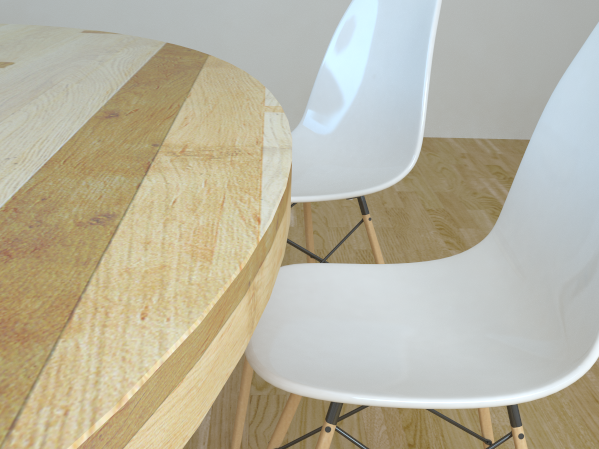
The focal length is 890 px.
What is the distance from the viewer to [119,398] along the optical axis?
1.42 feet

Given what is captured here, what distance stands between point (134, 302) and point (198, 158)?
0.35 meters

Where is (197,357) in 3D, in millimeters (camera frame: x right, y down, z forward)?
(-57, 75, 520)

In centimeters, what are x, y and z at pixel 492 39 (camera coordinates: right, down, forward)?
(96, -92, 428)

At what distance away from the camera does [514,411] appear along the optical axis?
1.05m

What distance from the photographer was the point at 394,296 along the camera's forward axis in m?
1.26

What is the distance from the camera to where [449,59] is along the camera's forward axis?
4.30 meters

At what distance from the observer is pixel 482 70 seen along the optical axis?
14.2 feet

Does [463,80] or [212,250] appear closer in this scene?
[212,250]

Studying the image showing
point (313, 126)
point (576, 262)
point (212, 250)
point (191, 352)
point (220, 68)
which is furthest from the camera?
point (313, 126)

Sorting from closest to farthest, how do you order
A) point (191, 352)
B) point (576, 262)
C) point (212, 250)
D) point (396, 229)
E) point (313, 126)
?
point (191, 352), point (212, 250), point (576, 262), point (313, 126), point (396, 229)

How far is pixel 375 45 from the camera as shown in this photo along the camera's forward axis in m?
1.94

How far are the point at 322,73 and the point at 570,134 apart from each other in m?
0.95

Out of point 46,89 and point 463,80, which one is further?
point 463,80

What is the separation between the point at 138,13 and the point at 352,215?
5.62 ft

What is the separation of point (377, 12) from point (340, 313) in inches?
37.5

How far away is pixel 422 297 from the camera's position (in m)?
1.26

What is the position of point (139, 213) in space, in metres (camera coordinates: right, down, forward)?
(-0.12, -0.01, 0.70)

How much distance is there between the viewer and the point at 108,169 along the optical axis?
0.83 m

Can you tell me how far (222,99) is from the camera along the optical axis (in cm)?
119

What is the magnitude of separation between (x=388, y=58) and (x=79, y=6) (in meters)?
2.66

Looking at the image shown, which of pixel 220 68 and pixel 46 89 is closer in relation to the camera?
pixel 46 89

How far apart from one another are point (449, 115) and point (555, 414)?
2.71 m
